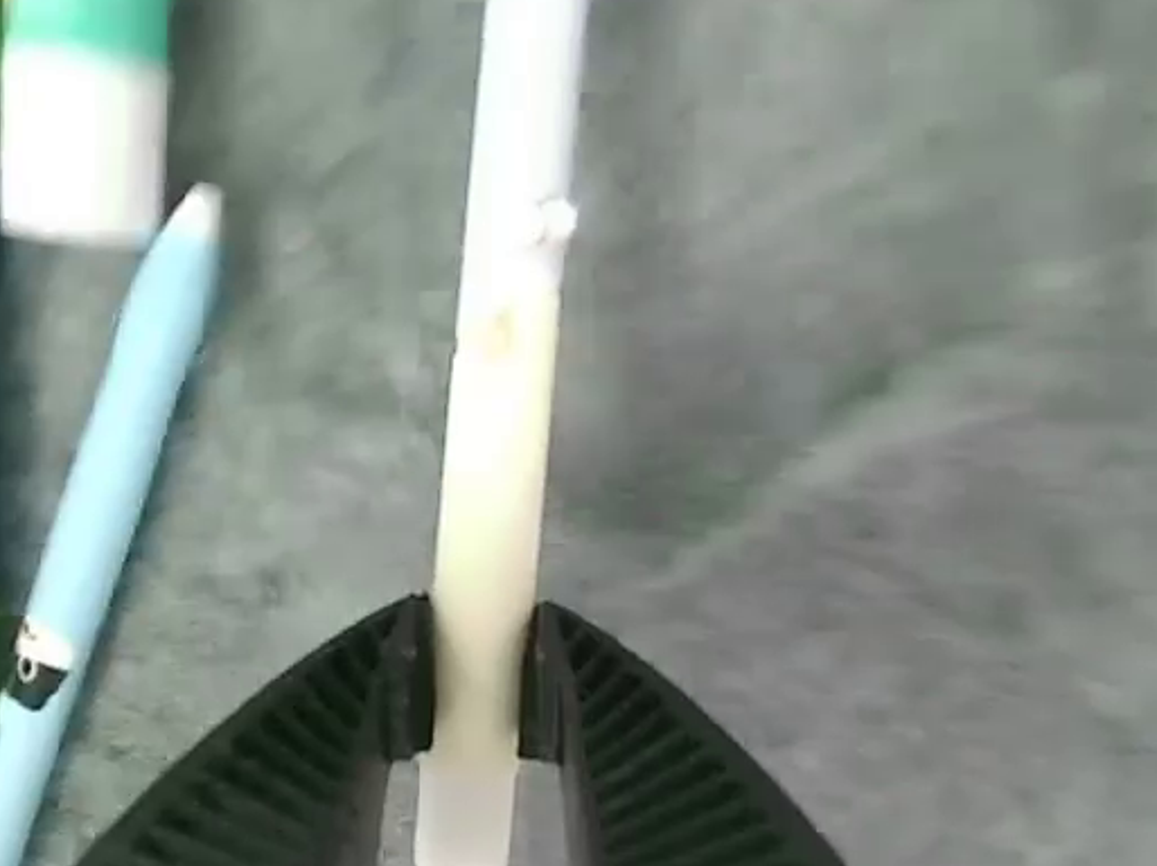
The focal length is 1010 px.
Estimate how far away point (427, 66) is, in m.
0.149
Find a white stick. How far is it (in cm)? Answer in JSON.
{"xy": [519, 210], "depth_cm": 12.2}
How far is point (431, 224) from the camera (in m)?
0.155
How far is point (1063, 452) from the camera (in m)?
0.167
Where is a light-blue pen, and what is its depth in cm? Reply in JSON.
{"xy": [174, 289], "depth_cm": 14.9}
